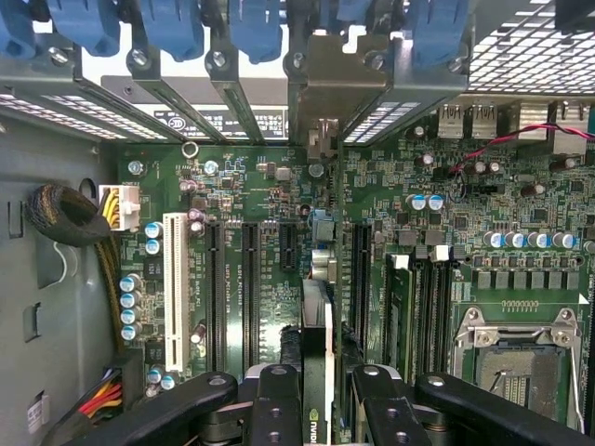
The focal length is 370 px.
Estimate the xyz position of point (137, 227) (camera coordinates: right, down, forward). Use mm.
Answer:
(-88, 0, 201)

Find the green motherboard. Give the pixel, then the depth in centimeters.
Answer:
[252, 186], 20.4 centimeters

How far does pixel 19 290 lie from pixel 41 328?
22 mm

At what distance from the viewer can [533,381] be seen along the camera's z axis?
0.214 meters

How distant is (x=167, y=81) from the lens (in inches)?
3.91

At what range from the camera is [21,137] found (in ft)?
0.458

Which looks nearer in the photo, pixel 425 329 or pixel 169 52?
pixel 169 52

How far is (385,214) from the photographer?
0.207m

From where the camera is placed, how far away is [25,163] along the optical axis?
0.142 m

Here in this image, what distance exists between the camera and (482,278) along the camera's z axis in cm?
20.7

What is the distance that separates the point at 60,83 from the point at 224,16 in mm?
47

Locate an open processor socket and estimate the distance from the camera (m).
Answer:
(521,357), 0.213 m

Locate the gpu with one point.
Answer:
(316, 325)

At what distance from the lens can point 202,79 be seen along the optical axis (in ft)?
0.322

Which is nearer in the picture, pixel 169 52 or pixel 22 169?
pixel 169 52

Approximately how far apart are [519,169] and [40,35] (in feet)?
0.733

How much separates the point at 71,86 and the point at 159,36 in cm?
3.5

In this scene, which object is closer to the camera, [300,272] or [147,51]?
[147,51]

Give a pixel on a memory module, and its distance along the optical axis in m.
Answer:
(400, 308), 0.198 m

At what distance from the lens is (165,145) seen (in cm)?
20.1

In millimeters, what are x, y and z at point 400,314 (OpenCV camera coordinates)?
(57, 48, 200)
